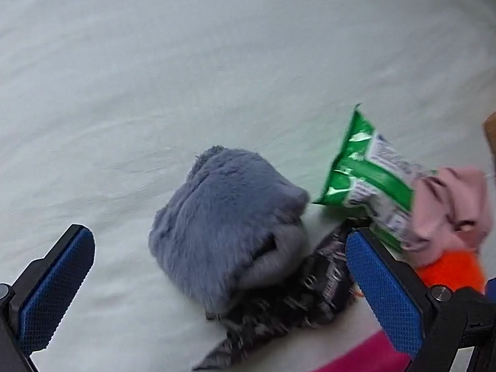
* **the grey plush roll @ (230,231) grasp width:** 6.7cm
* **the orange pom-pom @ (456,268) ↔ the pink cloth @ (451,209) distance:** 4.2cm
* **3D distance between the green packet @ (369,180) and the grey plush roll @ (230,231):** 10.1cm
